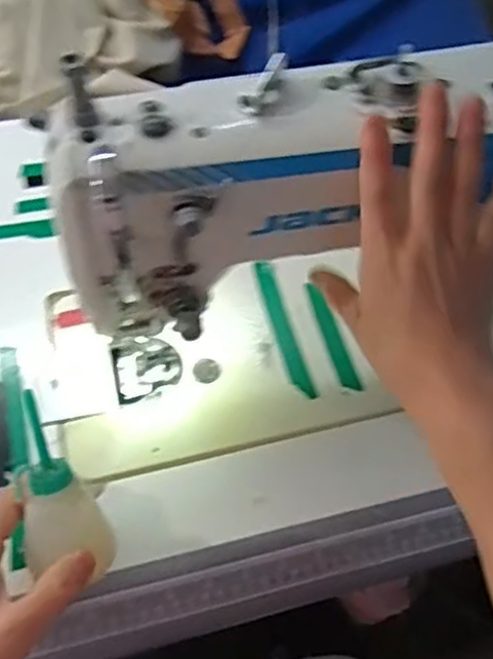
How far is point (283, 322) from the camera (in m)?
0.57
